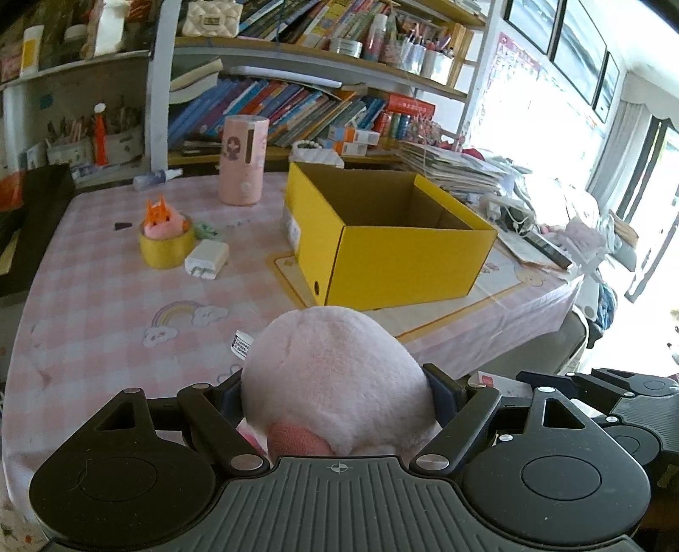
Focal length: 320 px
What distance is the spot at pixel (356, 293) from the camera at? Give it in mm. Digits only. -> 366
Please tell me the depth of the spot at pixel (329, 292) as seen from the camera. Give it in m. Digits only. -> 0.349
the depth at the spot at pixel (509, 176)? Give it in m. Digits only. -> 0.843
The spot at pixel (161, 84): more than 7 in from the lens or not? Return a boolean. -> true
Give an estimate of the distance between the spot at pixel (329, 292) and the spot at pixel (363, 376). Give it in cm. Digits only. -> 24.8
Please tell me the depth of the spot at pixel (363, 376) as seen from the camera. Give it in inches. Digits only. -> 4.1
